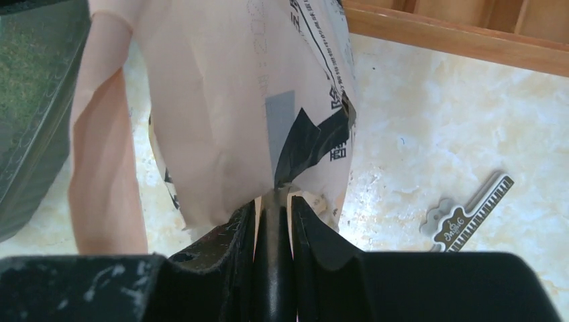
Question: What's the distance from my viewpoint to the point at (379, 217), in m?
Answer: around 0.302 m

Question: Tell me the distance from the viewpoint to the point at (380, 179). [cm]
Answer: around 30.0 cm

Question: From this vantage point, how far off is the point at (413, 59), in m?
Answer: around 0.291 m

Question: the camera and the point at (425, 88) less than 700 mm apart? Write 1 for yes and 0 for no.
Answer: 1

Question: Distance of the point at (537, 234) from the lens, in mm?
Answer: around 291 mm

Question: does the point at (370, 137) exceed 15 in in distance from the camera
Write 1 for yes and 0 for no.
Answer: 0

